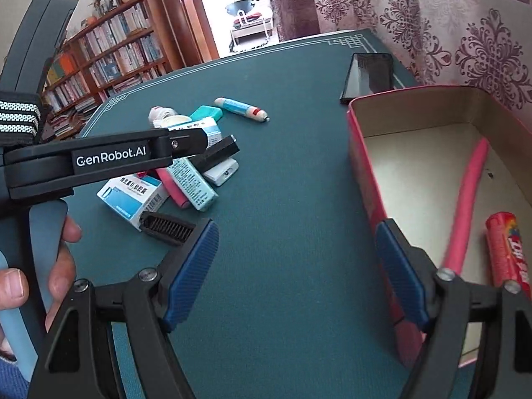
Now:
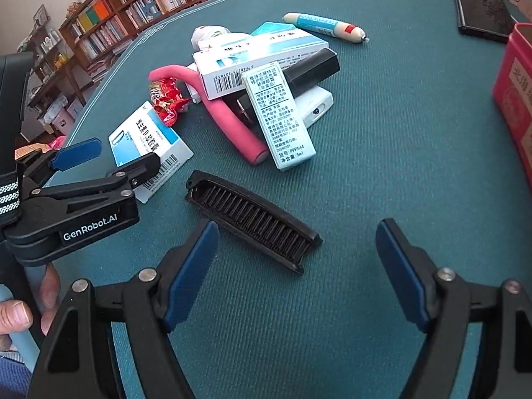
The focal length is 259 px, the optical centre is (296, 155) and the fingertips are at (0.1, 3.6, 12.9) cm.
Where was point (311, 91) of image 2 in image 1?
[225, 161]
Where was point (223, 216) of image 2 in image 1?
[175, 238]
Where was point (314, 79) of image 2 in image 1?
[224, 155]
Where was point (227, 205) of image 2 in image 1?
[174, 231]
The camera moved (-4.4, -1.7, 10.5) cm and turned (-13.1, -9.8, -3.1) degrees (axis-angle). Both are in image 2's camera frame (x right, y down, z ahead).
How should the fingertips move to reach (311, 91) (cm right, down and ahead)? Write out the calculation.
Match in image 1: (225, 161)
Lens distortion: too large to triangulate
Depth by eye ≈ 19.4 cm
Right of the camera = (x - centre x) · depth / focal length = (311 - 296) · 19.4 / 259 = 1.1 cm
Down from the camera = (y - centre y) · depth / focal length = (91 - 155) · 19.4 / 259 = -4.8 cm
From the fingertips = (right, down, depth) - fingertips = (1.1, -4.8, 19.4) - (0.1, 3.6, 12.9) = (1.0, -8.4, 6.5) cm
If I closed now, would that point be between the fingertips? no
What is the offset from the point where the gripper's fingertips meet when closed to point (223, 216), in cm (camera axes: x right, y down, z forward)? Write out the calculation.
Match in image 1: (175, 238)
Lens distortion: too large to triangulate
Depth by eye ≈ 15.3 cm
Right of the camera ≈ -4.6 cm
Down from the camera ≈ 3.8 cm
From the fingertips = (right, down, depth) - fingertips = (-4.6, 3.8, 15.3) - (0.1, 3.6, 12.9) = (-4.7, 0.2, 2.4) cm
If I closed now, would that point be between the fingertips? no
